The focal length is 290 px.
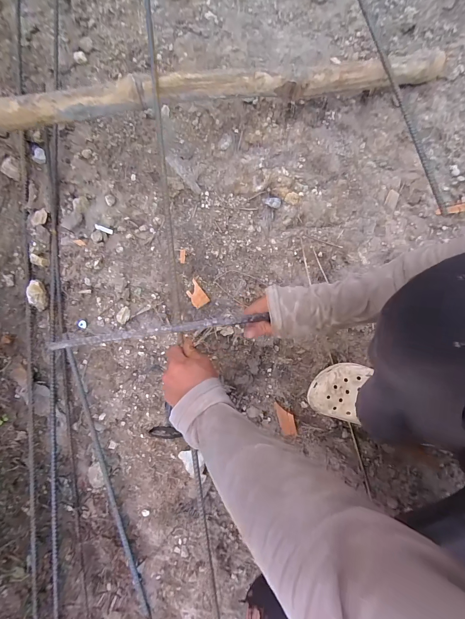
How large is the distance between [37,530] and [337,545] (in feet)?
1.952

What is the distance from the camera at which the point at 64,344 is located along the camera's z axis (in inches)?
16.73

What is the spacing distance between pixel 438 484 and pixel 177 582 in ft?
1.710

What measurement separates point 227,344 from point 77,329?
0.304m

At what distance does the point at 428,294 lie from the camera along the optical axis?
0.212 meters

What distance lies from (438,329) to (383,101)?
673 mm

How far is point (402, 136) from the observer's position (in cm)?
62.3

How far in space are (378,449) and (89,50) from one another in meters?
1.056

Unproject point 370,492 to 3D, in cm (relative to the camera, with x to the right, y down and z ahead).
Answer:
(26.9, 35.7, 55.8)

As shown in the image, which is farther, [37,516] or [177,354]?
[37,516]

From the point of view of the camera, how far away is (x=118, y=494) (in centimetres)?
54.0

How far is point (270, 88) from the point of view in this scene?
0.547 metres

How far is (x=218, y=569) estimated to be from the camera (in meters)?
0.532

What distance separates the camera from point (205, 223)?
0.604 metres

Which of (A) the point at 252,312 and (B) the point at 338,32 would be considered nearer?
(A) the point at 252,312

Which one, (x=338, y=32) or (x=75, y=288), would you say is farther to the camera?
(x=338, y=32)

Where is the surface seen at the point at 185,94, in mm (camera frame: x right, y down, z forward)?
(-86, -395, 526)

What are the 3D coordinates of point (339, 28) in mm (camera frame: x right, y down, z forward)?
(246, -649, 660)

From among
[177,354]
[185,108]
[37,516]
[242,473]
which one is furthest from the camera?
[185,108]

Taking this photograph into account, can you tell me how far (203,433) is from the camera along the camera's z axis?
377mm

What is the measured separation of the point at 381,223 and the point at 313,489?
21.44 inches

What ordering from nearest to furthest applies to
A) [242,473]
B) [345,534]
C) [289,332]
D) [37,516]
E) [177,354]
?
[345,534] < [242,473] < [289,332] < [177,354] < [37,516]

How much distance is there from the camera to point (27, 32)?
65.4cm
